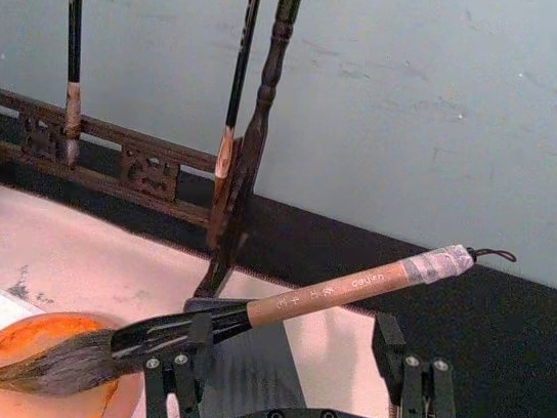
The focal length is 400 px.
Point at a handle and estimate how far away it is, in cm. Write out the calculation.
Location: (433, 265)
Edge pixels: (248, 318), (471, 255)
Size in the image = √((471 - 248)² + (318 - 255)²) = 232 px
Real size ≈ 11.3 cm
Distance = focal length × real size / size in the image = 400 × 11.3 / 232 = 19.5 cm
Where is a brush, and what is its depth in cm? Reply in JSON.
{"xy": [94, 358], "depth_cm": 20.1}
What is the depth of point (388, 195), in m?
0.461
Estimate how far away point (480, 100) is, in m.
0.398
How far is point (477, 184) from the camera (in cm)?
43.2
